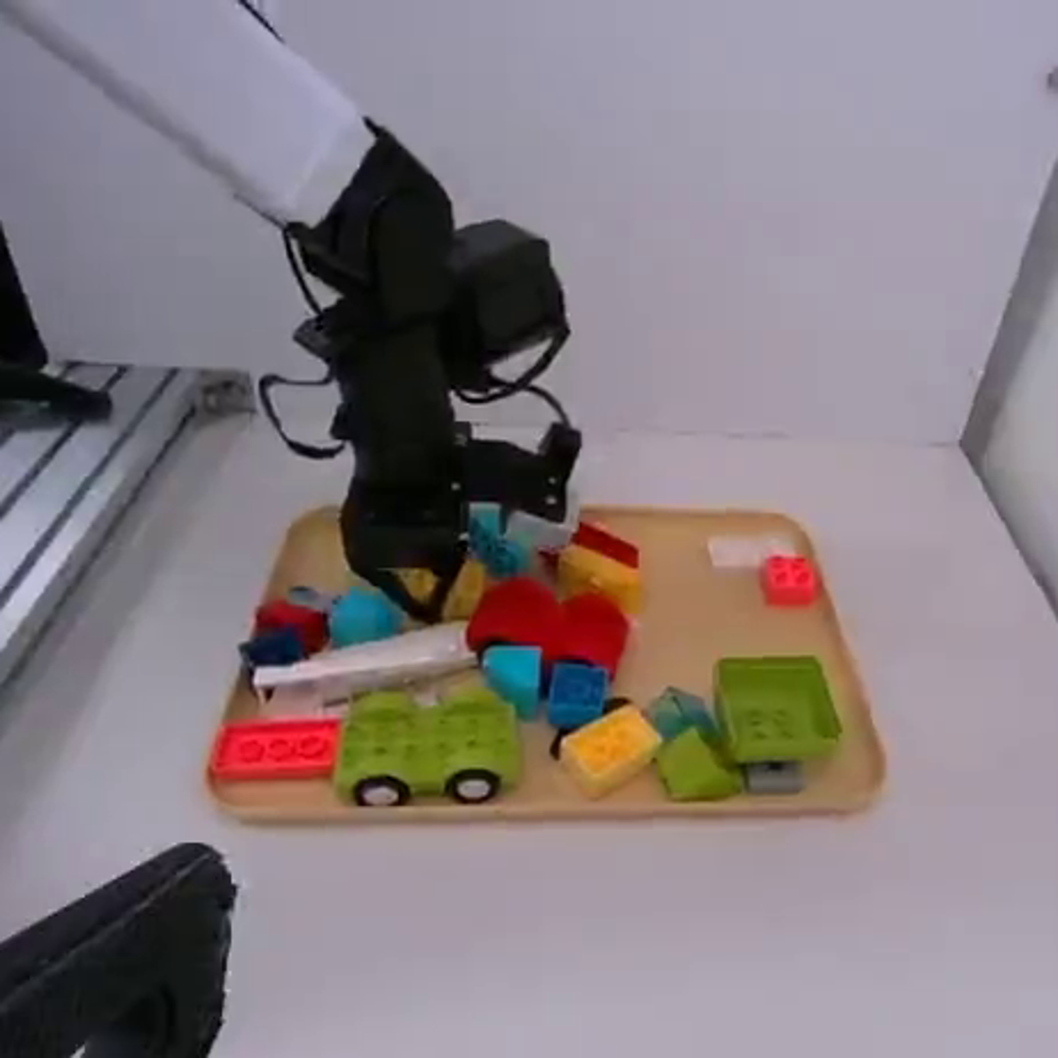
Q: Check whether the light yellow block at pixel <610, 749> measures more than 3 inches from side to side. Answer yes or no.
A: no
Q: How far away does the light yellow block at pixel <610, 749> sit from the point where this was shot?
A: ~49.6 centimeters
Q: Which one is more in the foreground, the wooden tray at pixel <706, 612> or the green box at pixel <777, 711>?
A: the green box
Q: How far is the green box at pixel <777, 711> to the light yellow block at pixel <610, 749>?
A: ~10.3 centimeters
